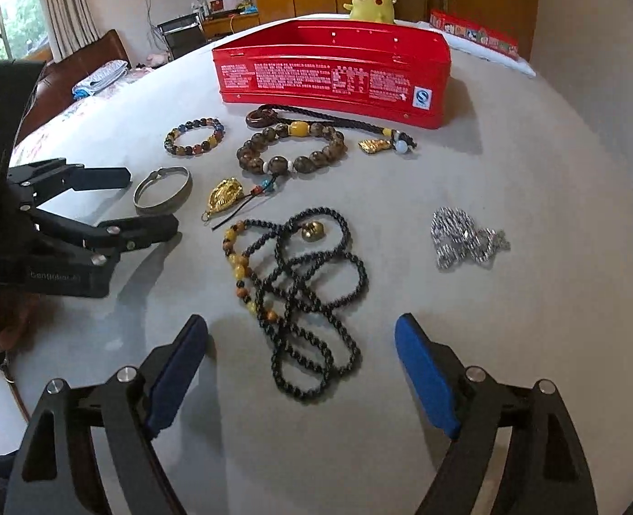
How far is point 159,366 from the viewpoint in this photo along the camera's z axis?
0.245 ft

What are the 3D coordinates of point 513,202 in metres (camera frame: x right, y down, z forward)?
(0.146, -0.039, 0.165)

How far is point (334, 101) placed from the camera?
235mm

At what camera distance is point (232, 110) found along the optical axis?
0.26 meters

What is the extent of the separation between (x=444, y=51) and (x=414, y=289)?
0.30 metres

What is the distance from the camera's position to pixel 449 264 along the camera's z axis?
137 millimetres

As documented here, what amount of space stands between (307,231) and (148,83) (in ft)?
1.68

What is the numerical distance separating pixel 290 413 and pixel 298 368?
0.066ft

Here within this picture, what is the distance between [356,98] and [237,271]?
19.5 cm

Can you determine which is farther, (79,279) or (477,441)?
(79,279)

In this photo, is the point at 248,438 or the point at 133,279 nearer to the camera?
the point at 248,438

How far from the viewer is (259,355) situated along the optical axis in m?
0.11

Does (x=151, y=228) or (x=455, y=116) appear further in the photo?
(x=455, y=116)

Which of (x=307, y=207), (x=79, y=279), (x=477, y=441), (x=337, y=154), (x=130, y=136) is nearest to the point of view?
(x=477, y=441)

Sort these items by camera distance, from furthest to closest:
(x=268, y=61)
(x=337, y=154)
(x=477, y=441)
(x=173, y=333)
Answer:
(x=268, y=61) → (x=337, y=154) → (x=173, y=333) → (x=477, y=441)

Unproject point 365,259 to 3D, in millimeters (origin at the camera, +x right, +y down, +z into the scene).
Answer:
(25, 1, 141)

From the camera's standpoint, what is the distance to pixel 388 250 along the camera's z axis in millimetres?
144

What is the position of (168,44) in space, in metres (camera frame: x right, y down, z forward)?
(-1.295, -1.886, 1.670)

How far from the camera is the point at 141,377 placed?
0.217 ft

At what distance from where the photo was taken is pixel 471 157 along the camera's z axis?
19.4 cm

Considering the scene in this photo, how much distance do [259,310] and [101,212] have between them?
0.547 ft

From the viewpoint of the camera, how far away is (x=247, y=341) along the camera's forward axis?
11.8 cm

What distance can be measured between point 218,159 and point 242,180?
0.04 metres
